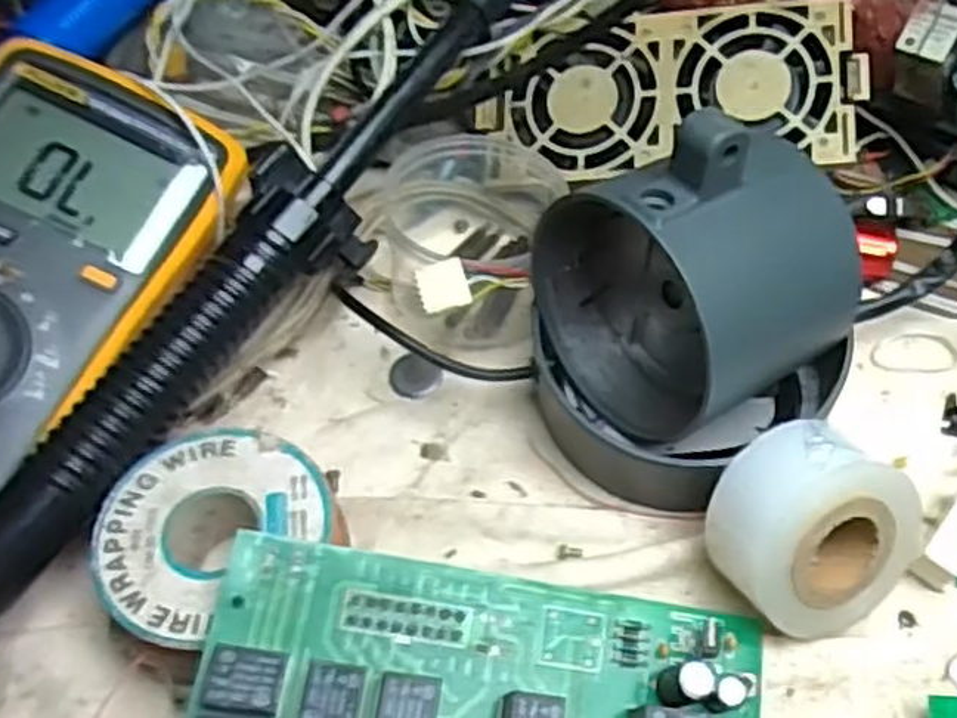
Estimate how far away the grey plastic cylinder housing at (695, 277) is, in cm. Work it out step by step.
Edges: (559, 365), (836, 187)
Real span ≈ 10.5 cm
Apparent span = √((836 − 559)² + (365 − 187)²) = 329 px
Focal length ≈ 990 px
Depth = focal length × real span / apparent span = 990 × 10.5 / 329 = 31.6 cm
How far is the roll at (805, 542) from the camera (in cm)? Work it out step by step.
Edges: (739, 453), (885, 599)
Real span ≈ 6.3 cm
Apparent span = √((885 − 739)² + (599 − 453)²) = 206 px
Depth = focal length × real span / apparent span = 990 × 6.3 / 206 = 30.3 cm
